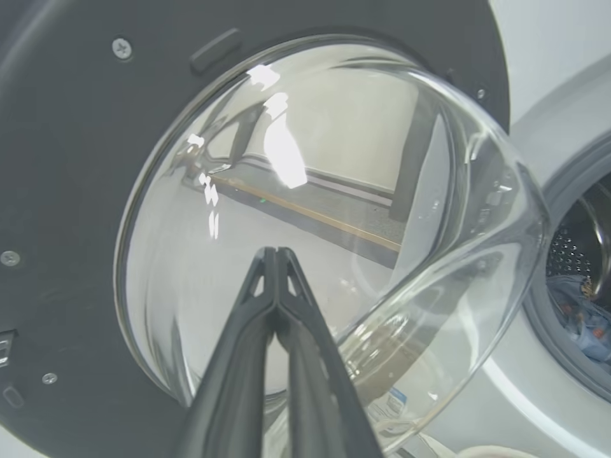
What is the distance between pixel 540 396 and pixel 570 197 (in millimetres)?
260

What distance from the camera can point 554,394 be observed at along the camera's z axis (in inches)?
15.68

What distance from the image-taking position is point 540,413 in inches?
15.96

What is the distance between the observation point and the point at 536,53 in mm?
306

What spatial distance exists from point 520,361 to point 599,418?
99mm

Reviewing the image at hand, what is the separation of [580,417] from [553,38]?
43.3 cm

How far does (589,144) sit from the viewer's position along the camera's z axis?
31.0 cm

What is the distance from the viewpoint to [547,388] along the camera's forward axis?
1.321 ft

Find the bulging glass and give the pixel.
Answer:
[325, 190]

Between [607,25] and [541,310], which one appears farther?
[541,310]

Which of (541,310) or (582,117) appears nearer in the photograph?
(582,117)

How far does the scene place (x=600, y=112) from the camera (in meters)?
0.300

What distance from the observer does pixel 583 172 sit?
321 mm

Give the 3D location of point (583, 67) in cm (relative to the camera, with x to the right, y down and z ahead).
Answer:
(26.3, -15.2, 29.2)

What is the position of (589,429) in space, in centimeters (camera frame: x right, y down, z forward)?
(34.3, 24.2, 37.9)

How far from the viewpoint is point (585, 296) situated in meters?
0.426

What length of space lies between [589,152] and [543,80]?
84 millimetres
